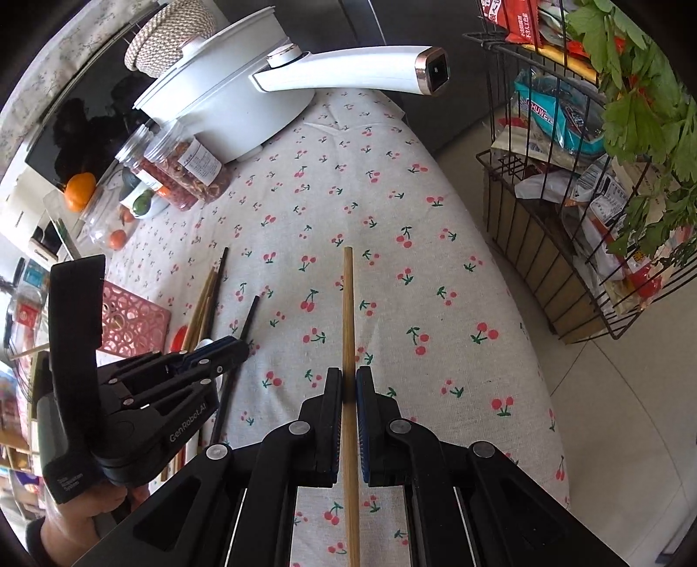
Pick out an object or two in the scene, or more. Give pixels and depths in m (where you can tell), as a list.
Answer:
- black wire snack rack (580, 209)
- white pot (226, 108): 0.223 m
- wooden chopstick (348, 305): 0.145 m

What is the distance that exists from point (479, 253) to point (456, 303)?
0.042m

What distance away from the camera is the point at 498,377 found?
134 millimetres

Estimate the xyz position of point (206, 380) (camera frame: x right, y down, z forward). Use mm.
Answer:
(-83, 42, 135)

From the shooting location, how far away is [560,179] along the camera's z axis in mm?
188

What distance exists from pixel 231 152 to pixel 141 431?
332 millimetres

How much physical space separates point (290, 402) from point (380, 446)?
0.392 ft

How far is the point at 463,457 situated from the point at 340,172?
9.85 inches

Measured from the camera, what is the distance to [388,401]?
0.314ft

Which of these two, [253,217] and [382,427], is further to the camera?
[253,217]

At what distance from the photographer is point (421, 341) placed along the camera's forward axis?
0.525 feet

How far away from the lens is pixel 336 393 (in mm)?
100

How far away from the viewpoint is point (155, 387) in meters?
0.118

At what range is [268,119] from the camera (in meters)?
0.264

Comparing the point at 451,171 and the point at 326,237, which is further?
the point at 451,171

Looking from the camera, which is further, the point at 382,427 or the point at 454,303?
the point at 454,303

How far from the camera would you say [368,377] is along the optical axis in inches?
4.35

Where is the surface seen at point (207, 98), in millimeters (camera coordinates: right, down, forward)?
(-160, -233, 200)
